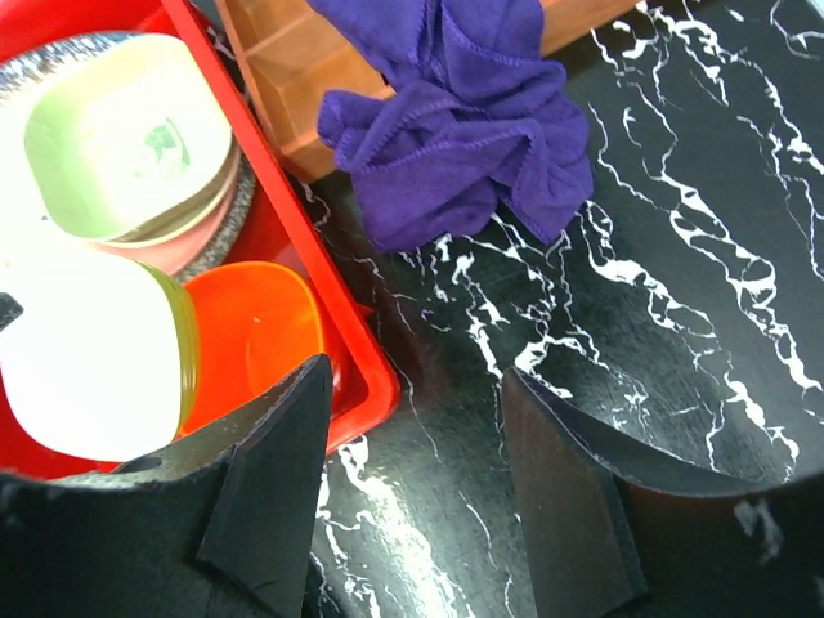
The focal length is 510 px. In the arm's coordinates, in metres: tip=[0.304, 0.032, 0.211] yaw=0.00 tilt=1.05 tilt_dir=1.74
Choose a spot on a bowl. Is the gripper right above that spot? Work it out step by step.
Bowl: at (126, 140)
Going straight down, the gripper lands at: (500, 386)
Error right in the image ≈ -0.274 m
Error up in the image ≈ 0.192 m
Image right, in the arm's axes = (cos(yaw), sin(yaw)) = (cos(0.00), sin(0.00)) = (1.000, 0.000)
Image up, in the arm's axes = (-sin(yaw), cos(yaw)) = (0.000, 1.000)
Move = error right * image right + error up * image up = -0.274 * (1.000, 0.000) + 0.192 * (0.000, 1.000) = (-0.274, 0.192) m
Goal = tip + move = (0.304, 0.032) + (-0.274, 0.192) = (0.030, 0.224) m
Distance to move = sqrt((-0.274)^2 + 0.192^2) = 0.335 m
Lined up (within 0.02 m)? 0.335 >= 0.02, so no
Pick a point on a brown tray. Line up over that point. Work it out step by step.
Brown tray: at (292, 54)
Going straight down, the gripper lands at: (500, 386)
Error right in the image ≈ -0.141 m
Error up in the image ≈ 0.250 m
Image right, in the arm's axes = (cos(yaw), sin(yaw)) = (cos(0.00), sin(0.00)) = (1.000, 0.000)
Image up, in the arm's axes = (-sin(yaw), cos(yaw)) = (0.000, 1.000)
Move = error right * image right + error up * image up = -0.141 * (1.000, 0.000) + 0.250 * (0.000, 1.000) = (-0.141, 0.250) m
Goal = tip + move = (0.304, 0.032) + (-0.141, 0.250) = (0.163, 0.282) m
Distance to move = sqrt((-0.141)^2 + 0.250^2) = 0.287 m
Lined up to begin with (within 0.02 m)? 0.287 >= 0.02, so no
